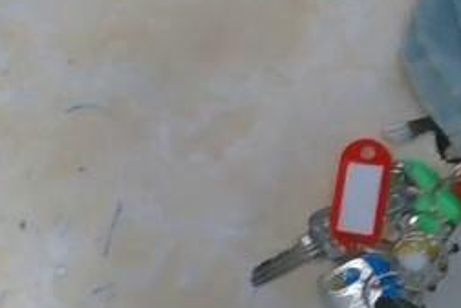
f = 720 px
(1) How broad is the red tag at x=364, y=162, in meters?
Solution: Approximately 0.022 meters.
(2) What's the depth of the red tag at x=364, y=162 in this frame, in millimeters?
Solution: 309 millimeters.
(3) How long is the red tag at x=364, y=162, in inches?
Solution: 1.9 inches end to end.
